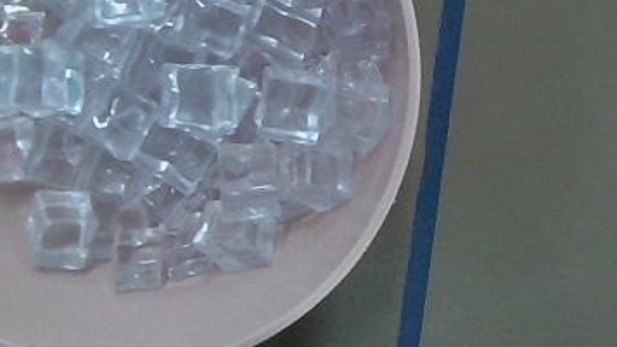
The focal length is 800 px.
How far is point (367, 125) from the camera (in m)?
0.303
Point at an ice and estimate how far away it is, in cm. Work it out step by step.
Pixel: (63, 225)
Endpoints: (58, 267), (63, 192)
Apparent span = √((63 − 58)² + (267 − 192)²) = 75 px
True span ≈ 2.9 cm
Distance = focal length × true span / apparent span = 800 × 2.9 / 75 = 30.9 cm
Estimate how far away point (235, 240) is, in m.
0.314
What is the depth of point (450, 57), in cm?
35.5
